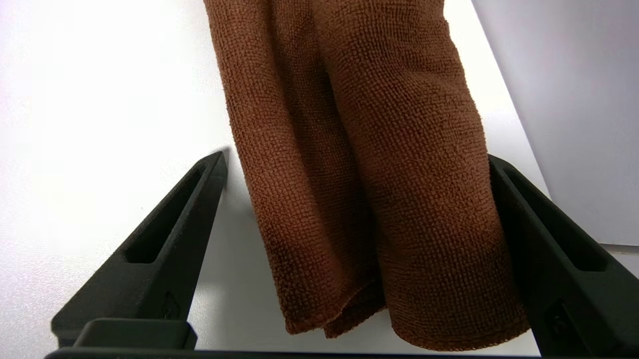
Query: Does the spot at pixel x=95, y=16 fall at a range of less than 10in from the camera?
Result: Yes.
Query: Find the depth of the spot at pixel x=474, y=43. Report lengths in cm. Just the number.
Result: 21.0
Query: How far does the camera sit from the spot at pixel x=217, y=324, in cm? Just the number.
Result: 13.7
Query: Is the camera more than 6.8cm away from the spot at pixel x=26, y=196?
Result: Yes.
